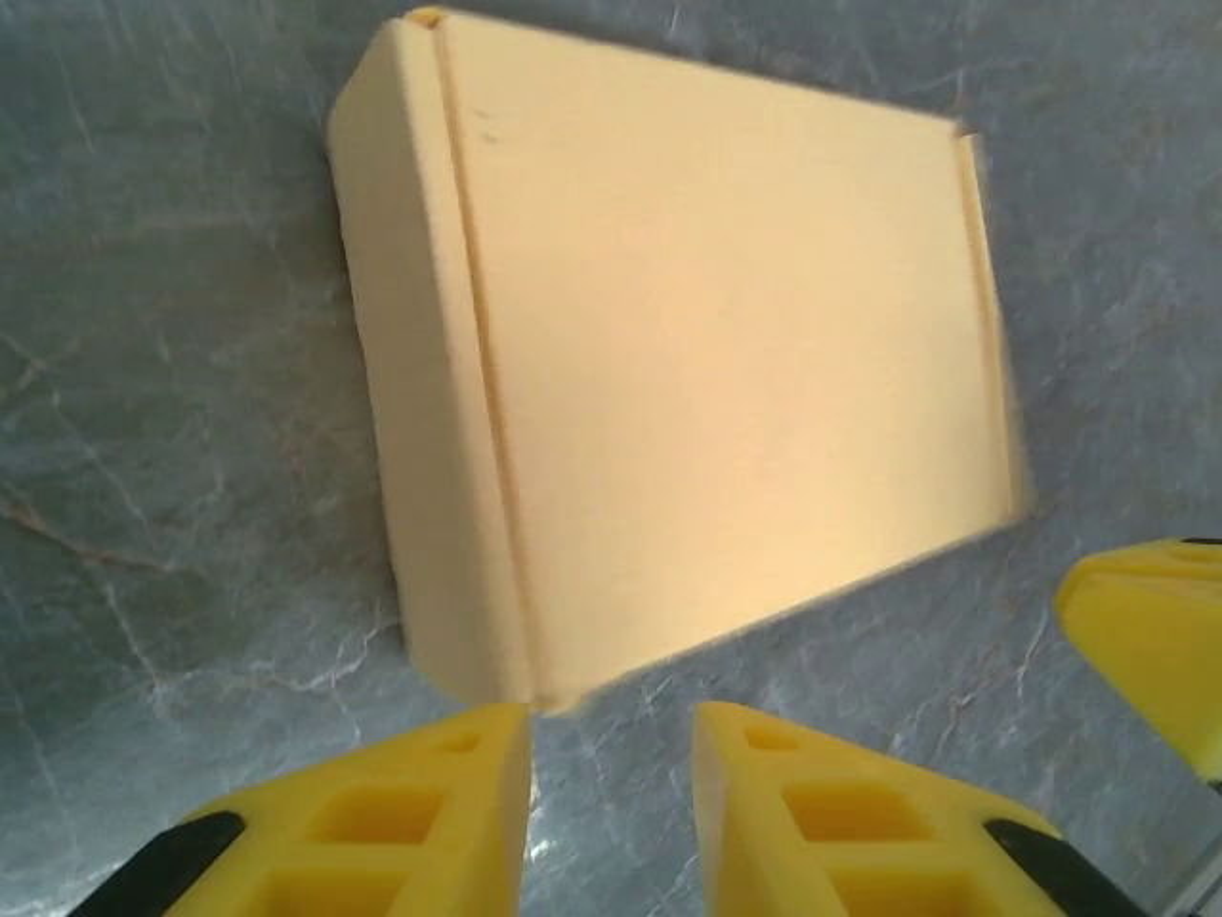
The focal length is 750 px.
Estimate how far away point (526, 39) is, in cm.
11.1
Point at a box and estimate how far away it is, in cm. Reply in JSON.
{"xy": [680, 325], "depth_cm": 12.7}
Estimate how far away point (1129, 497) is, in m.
0.350
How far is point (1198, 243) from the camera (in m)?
0.411
